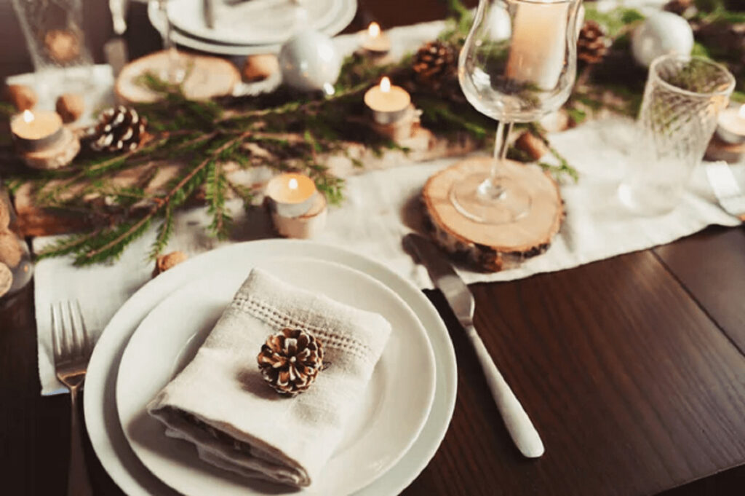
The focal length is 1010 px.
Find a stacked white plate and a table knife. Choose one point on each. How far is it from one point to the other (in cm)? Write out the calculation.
Stacked white plate: at (191, 317), depth ≈ 73.6 cm
Table knife: at (466, 320), depth ≈ 78.5 cm
Gap in the image plane ≈ 20.6 cm
Depth gap = 78.5 - 73.6 = 4.9 cm
Distance = √(gap in the image plane² + depth gap²) = √(20.6² + 4.9²) = 21.2 cm
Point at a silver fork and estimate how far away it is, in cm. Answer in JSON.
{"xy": [73, 379], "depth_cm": 71.7}
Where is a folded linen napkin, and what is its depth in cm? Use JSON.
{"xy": [250, 403], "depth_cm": 65.6}
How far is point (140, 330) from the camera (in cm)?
71.8
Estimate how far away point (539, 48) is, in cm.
79.1
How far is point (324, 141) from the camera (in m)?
0.964
